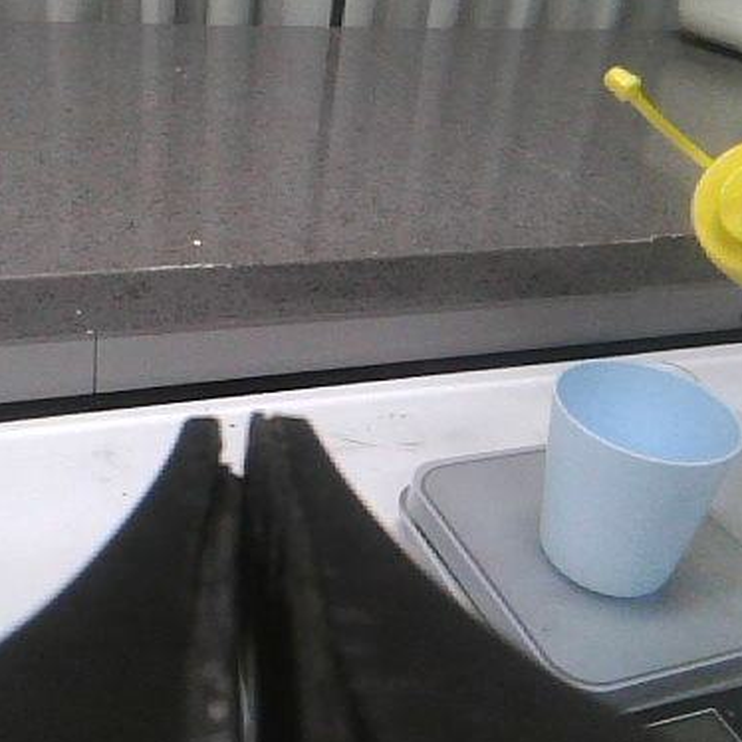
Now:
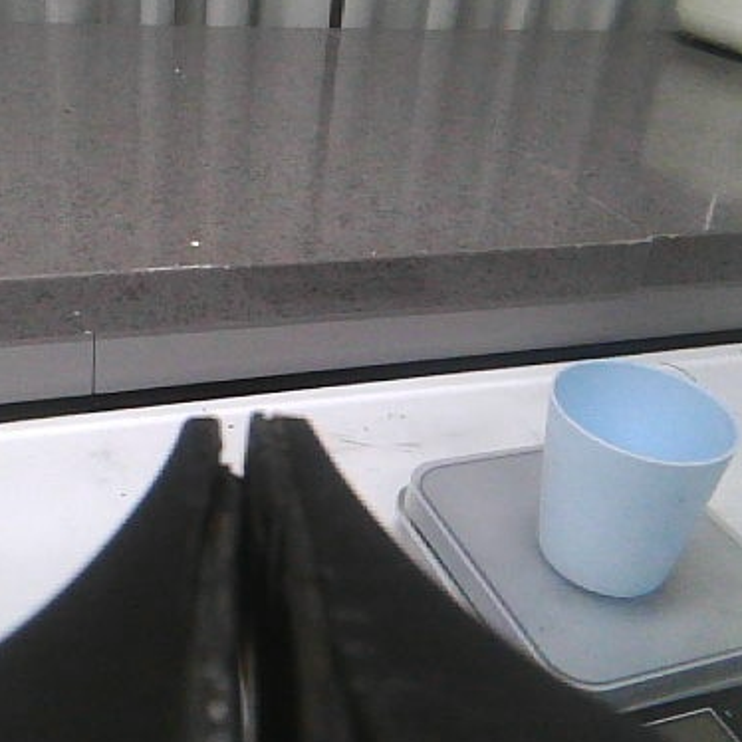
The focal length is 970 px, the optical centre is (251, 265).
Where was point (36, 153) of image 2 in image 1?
[37, 152]
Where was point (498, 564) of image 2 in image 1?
[501, 564]
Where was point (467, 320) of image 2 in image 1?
[469, 319]
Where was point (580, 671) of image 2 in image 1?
[582, 671]
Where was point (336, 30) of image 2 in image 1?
[337, 29]
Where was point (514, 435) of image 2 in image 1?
[516, 435]
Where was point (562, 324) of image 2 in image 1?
[564, 323]
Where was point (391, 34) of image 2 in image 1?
[393, 34]
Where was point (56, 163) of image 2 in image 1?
[57, 162]
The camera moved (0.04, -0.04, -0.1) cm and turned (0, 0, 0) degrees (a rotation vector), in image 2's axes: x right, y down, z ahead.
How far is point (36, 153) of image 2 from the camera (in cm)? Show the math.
Match in image 1: (37, 152)
Lens distortion: small
Without the rotation = (37, 152) rotated by (0, 0, 0) degrees = (37, 152)
Disparity in x = 37 - 36 = 1 px, too small to triangulate
Depth ≈ 72.5 cm
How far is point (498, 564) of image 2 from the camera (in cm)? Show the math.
Match in image 1: (501, 564)
Lens distortion: small
Without the rotation = (501, 564) rotated by (0, 0, 0) degrees = (501, 564)
Disparity in x = 501 - 498 = 3 px, too small to triangulate
Depth ≈ 44.3 cm
